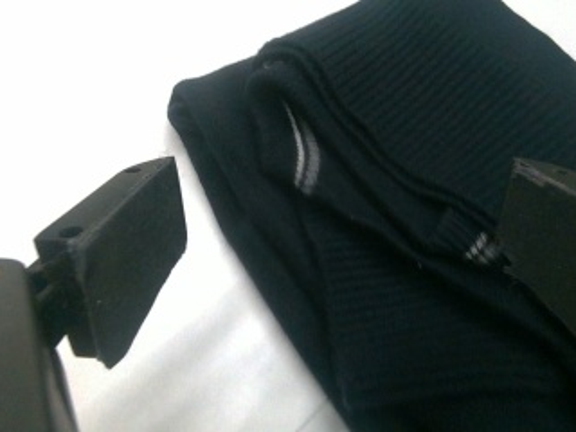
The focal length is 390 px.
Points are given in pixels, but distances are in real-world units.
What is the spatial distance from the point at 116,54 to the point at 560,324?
22.4cm

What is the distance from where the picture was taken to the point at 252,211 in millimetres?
154

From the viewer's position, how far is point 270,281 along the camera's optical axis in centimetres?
15.2

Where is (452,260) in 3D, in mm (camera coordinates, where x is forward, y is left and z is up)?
(130, -56, -15)

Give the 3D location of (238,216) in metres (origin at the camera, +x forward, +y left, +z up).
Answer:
(0.160, 0.020, 0.000)

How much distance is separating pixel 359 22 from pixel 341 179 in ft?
0.234

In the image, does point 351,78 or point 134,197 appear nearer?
point 134,197

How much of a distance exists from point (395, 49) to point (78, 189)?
143 mm

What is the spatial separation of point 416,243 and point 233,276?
0.237ft

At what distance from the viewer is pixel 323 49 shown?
156 millimetres

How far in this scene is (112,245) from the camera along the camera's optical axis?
0.076 m

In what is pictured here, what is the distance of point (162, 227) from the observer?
92 mm

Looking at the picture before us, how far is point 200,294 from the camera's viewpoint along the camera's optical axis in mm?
152

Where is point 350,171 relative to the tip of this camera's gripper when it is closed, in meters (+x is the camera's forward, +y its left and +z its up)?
(0.044, -0.012, 0.013)

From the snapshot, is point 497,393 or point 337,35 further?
point 337,35

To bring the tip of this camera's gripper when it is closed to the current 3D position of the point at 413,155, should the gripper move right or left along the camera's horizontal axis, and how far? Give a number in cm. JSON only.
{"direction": "right", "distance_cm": 3.6}

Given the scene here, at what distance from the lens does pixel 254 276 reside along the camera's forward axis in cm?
15.6

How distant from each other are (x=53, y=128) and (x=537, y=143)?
0.199 meters

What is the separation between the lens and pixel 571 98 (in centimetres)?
15.4

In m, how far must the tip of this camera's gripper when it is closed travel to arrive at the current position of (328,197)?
0.041

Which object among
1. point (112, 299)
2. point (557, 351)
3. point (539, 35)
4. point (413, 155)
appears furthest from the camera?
point (539, 35)

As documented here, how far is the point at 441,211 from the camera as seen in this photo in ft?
0.449

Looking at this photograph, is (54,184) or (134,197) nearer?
(134,197)

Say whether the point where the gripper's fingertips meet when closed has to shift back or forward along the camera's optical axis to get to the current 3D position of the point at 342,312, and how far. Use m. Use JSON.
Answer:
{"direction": "forward", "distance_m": 0.027}

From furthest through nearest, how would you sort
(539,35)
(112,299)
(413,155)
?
(539,35), (413,155), (112,299)

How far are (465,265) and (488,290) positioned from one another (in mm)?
11

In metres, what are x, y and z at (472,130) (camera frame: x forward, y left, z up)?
(0.146, -0.071, 0.033)
